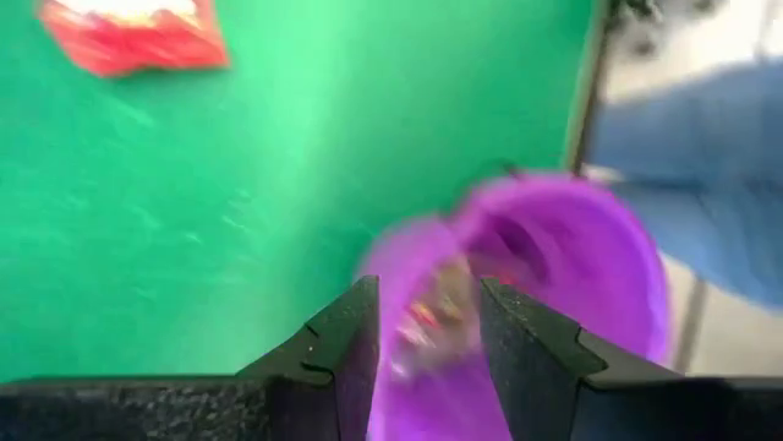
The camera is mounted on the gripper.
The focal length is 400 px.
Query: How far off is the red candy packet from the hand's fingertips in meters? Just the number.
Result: 0.217
